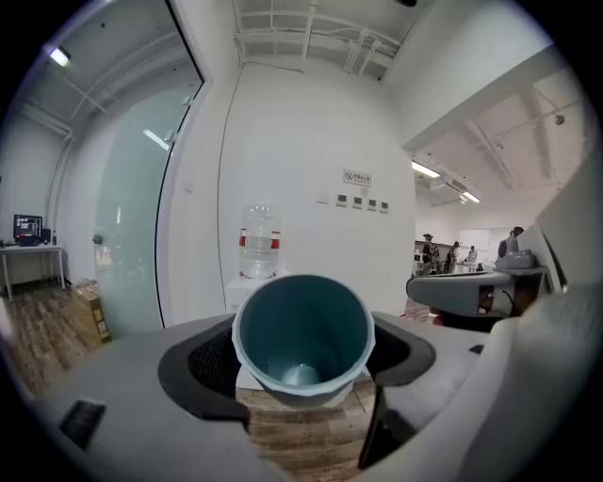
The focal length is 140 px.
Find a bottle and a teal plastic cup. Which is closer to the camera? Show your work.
Bottle: pixel (260, 232), depth ≈ 77.6 cm
Teal plastic cup: pixel (304, 325), depth ≈ 9.8 cm
Compare the depths: 9.8 < 77.6
Closer: teal plastic cup
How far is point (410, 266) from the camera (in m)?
1.201
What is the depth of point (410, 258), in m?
1.199
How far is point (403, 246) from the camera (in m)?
1.183
